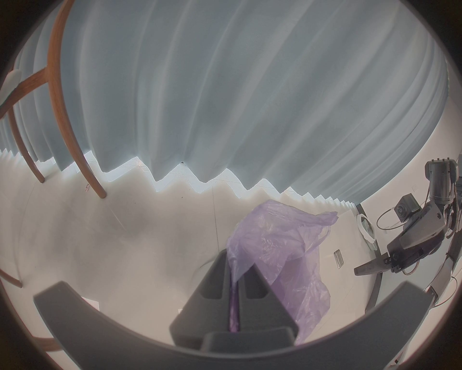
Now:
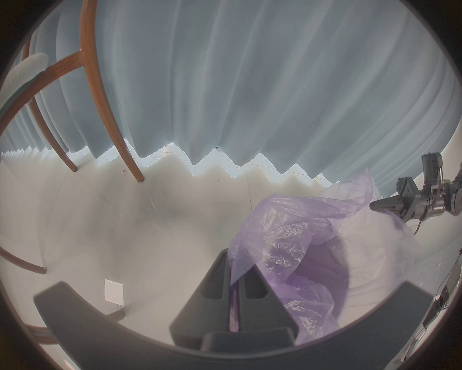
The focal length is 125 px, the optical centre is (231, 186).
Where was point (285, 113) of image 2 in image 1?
[250, 129]
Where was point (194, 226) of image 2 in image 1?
[156, 246]
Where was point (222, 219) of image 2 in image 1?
[186, 237]
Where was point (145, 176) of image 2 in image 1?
[108, 192]
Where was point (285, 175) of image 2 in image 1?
[253, 190]
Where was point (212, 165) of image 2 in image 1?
[176, 181]
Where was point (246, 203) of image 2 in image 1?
[211, 220]
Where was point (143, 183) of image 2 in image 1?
[105, 200]
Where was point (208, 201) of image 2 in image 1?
[171, 219]
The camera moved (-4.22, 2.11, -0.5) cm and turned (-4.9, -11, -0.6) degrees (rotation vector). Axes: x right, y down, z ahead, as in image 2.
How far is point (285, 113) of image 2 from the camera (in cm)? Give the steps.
Match in image 1: (250, 129)
Lens distortion: too large to triangulate
Depth ≈ 37.4 cm
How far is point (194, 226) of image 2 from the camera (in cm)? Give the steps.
Match in image 1: (156, 246)
Lens distortion: too large to triangulate
Depth ≈ 36.5 cm
